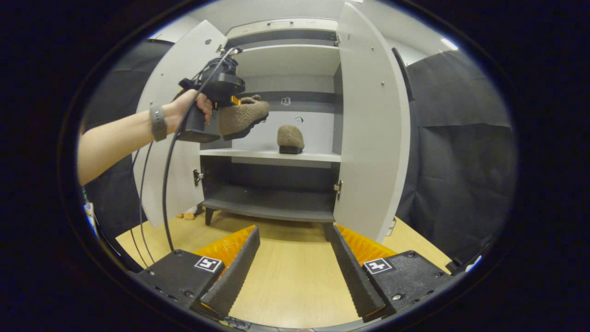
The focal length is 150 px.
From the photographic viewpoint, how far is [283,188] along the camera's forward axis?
24.86 inches

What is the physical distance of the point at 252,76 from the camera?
0.605 metres

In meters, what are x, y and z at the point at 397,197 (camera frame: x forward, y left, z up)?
(0.139, -0.118, -0.036)

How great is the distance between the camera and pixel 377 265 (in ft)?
0.203

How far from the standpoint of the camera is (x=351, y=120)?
11.74 inches

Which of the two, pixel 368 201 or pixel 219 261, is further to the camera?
pixel 368 201

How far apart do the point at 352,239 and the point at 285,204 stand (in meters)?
0.377

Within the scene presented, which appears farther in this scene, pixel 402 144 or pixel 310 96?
pixel 310 96

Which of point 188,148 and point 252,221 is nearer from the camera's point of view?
point 188,148

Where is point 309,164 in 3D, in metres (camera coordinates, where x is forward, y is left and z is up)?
(0.637, -0.056, 0.027)

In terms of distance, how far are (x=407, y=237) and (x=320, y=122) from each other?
68.3 cm

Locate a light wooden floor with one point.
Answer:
(290, 286)

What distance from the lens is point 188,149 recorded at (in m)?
0.358

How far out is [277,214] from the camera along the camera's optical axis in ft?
1.327

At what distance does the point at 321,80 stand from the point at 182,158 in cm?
70.2

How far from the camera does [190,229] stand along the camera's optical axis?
1.351ft

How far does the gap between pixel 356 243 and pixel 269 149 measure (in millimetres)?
645

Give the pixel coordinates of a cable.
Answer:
[164,185]

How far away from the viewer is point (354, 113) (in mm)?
276
